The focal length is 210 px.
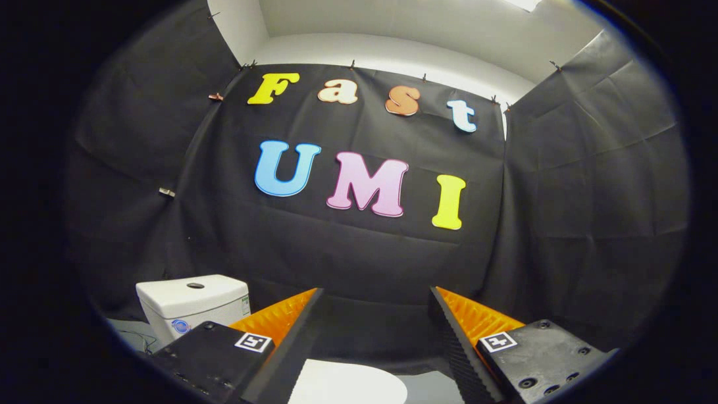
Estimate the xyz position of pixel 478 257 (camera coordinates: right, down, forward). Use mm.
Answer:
(590, 328, 910)

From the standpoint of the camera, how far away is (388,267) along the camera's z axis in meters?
0.91

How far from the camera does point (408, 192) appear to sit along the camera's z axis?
3.180 ft

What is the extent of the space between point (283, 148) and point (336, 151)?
27.3 centimetres

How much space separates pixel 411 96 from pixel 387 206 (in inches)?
30.33

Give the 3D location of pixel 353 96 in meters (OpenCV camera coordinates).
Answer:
(-0.045, -0.691, 1.073)

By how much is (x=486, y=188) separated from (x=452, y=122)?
18.83 inches

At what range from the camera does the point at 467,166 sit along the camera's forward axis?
1.00 metres

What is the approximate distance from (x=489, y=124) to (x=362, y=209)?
0.99 metres

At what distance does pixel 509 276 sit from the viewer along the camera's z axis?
76.1cm

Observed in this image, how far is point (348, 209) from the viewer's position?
3.119ft

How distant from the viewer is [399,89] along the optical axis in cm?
108.8

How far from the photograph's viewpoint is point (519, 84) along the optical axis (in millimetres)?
1435

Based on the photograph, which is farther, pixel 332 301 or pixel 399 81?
pixel 399 81

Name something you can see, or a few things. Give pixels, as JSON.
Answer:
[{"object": "small square black-and-white marker", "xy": [254, 341]}, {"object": "white toilet cistern", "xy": [191, 306]}, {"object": "white toilet lid", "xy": [349, 393]}]

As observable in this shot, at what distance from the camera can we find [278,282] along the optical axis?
894 millimetres

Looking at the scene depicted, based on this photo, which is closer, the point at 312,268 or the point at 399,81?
the point at 312,268
